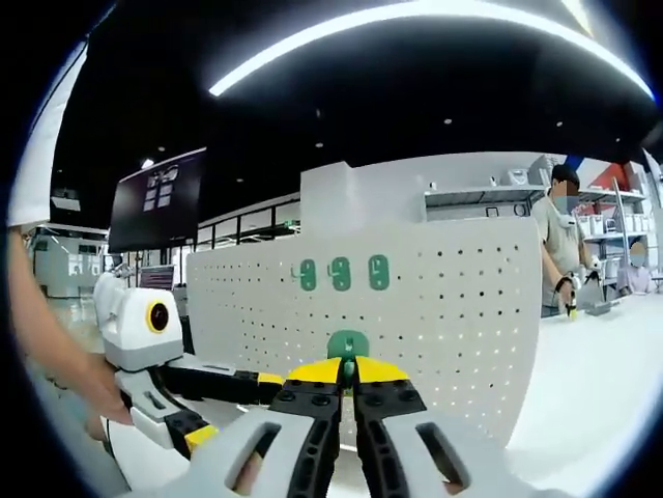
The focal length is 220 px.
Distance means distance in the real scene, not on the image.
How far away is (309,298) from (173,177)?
726 millimetres

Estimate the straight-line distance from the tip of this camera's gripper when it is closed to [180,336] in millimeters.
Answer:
159

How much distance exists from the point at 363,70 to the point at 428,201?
1.539 m

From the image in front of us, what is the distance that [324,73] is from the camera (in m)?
1.573

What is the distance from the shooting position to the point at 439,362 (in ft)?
0.779

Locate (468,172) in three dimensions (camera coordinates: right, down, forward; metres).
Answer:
(1.600, -1.037, 2.318)

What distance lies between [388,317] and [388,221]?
254.4 cm

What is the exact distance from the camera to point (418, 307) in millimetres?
254

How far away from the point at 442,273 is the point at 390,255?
0.070 meters

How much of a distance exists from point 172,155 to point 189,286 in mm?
2941

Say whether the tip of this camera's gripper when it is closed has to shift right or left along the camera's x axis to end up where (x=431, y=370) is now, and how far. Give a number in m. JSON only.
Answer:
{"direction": "right", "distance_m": 0.104}

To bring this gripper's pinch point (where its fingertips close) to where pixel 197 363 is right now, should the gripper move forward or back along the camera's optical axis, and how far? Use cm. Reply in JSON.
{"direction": "forward", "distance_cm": 2.2}

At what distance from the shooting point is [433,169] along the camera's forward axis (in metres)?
2.513

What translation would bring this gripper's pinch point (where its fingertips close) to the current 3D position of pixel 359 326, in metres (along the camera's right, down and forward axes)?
(0.012, 0.040, 0.154)

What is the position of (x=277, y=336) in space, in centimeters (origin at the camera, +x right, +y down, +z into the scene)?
(-10.9, 13.6, 33.5)

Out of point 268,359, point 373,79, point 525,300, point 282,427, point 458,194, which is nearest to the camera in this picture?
point 282,427

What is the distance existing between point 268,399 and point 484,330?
250 mm

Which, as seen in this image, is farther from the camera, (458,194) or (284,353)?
(458,194)

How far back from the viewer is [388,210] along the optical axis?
2.713 metres

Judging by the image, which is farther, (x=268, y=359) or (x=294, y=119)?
(x=294, y=119)

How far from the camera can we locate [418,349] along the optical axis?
9.85 inches

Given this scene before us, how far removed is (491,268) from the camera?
0.726ft

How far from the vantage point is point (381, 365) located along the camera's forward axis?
95mm

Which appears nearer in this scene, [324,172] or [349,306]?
[349,306]

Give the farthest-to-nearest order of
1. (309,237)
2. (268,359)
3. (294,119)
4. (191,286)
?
(294,119)
(191,286)
(268,359)
(309,237)

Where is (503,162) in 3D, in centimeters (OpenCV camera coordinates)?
(211.4, -120.7, 211.5)

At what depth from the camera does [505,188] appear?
70.23 inches
